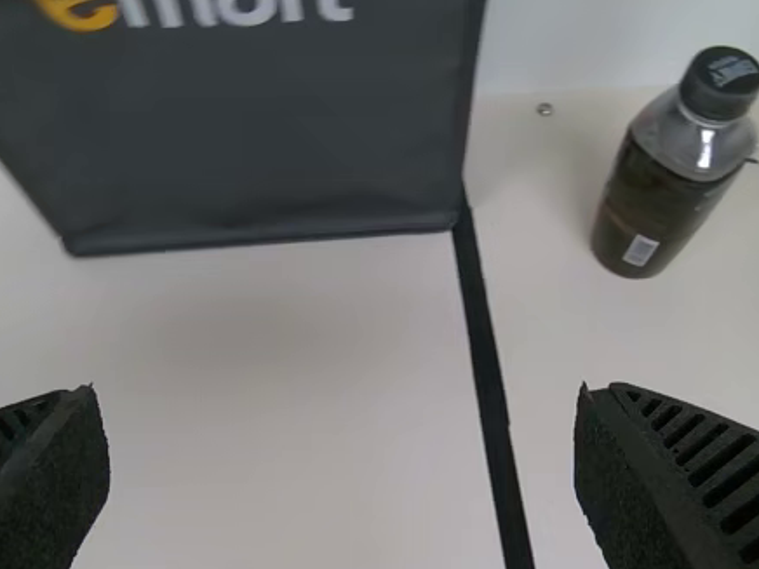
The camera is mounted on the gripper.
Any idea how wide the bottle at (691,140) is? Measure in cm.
around 6.9cm

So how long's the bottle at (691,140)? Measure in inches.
around 6.4in

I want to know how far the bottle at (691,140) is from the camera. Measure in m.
around 0.385m

